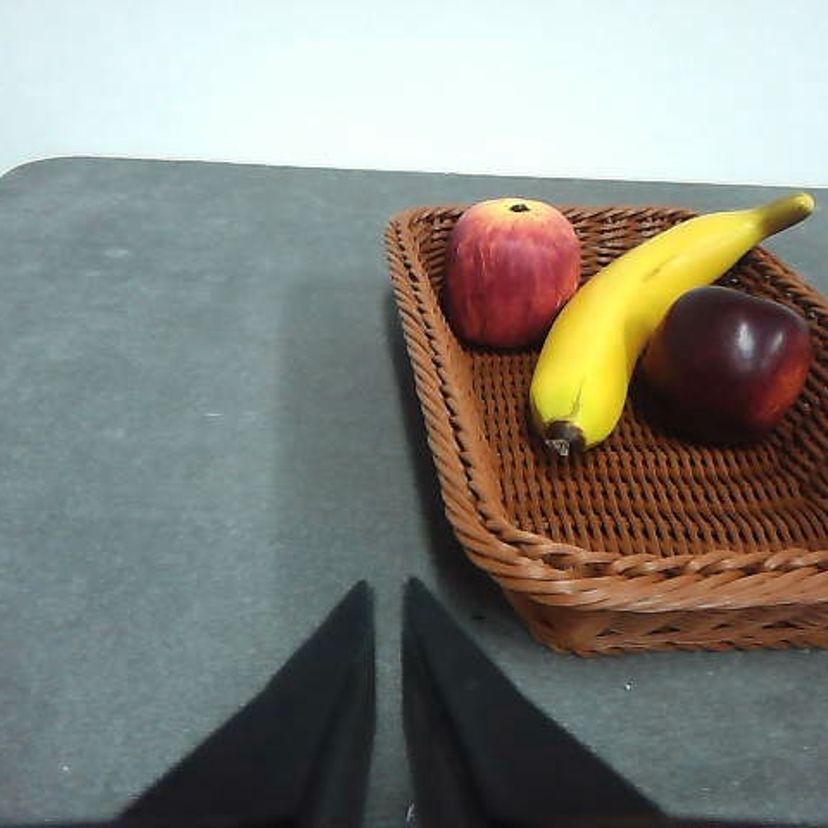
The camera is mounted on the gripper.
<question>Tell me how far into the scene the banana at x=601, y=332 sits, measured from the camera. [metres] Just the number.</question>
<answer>0.353</answer>
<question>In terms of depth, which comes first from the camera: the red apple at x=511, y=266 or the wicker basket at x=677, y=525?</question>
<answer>wicker basket</answer>
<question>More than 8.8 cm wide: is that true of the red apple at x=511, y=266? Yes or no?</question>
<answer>no</answer>
